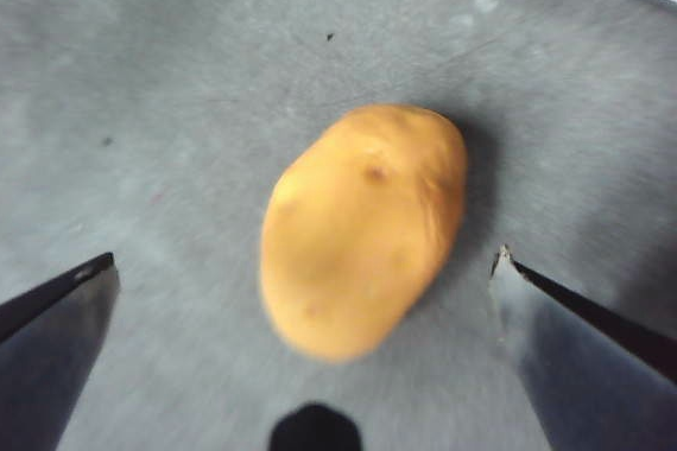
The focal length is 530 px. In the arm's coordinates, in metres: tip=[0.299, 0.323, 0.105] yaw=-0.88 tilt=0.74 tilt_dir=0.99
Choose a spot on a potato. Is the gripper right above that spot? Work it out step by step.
Potato: at (365, 226)
Spot straight below the gripper: (335, 284)
Offset right in the picture ≈ 0.010 m
Offset up in the picture ≈ 0.017 m
Picture right, in the arm's axes = (cos(yaw), sin(yaw)) = (cos(-0.88), sin(-0.88)) = (0.637, -0.771)
Picture up, in the arm's axes = (-sin(yaw), cos(yaw)) = (0.771, 0.637)
Move = offset right * picture right + offset up * picture up = 0.010 * (0.637, -0.771) + 0.017 * (0.771, 0.637) = (0.019, 0.003) m
New position = tip + move = (0.299, 0.323) + (0.019, 0.003) = (0.318, 0.326) m
Length of the move = sqrt(0.019^2 + 0.003^2) = 0.019 m
Lined up (within 0.02 m)? 0.019 < 0.02, so yes
